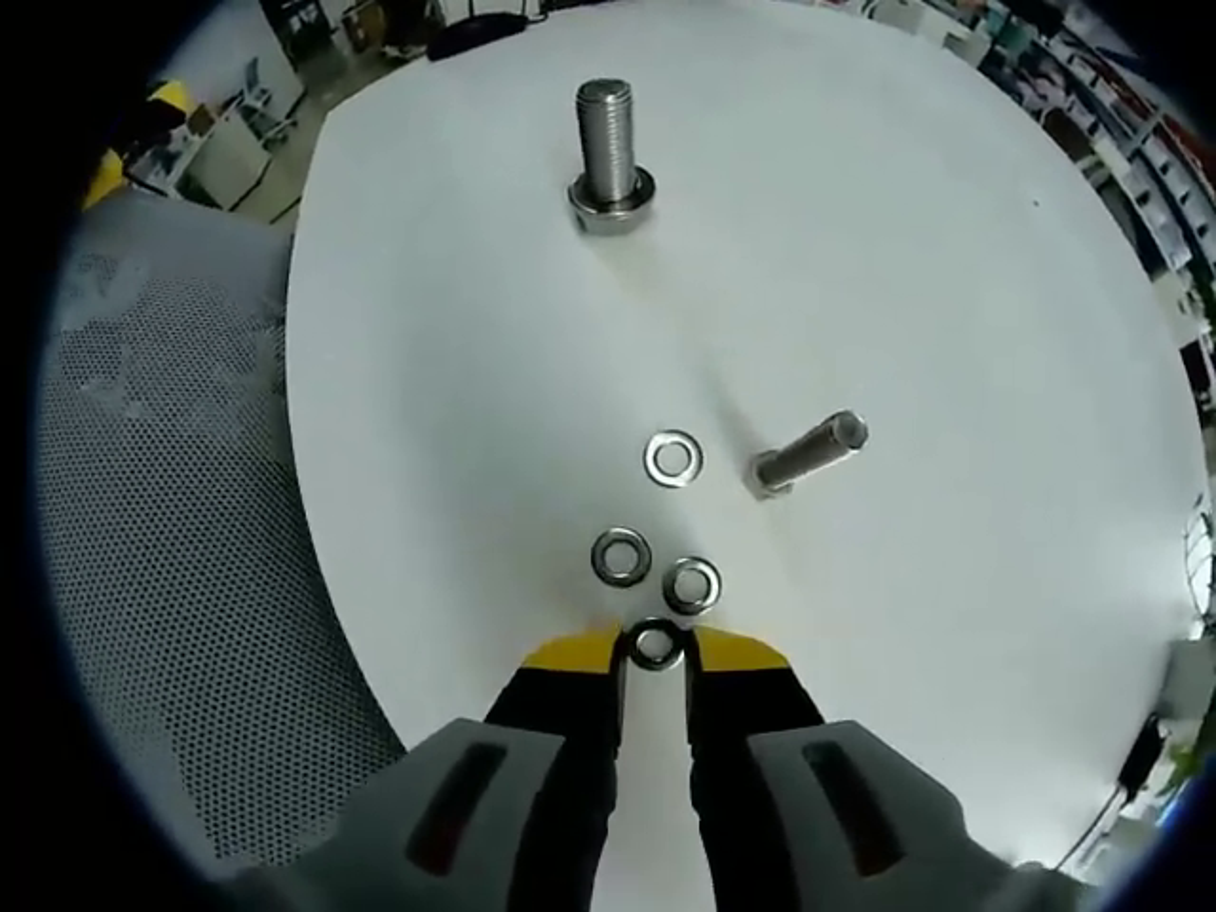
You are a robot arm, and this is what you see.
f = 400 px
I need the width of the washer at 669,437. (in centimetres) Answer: 2.0 cm
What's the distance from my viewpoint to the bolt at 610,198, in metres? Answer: 0.138 m
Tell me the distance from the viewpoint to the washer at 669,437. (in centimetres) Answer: 13.9 cm
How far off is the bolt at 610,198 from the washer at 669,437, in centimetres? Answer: 10.0 cm
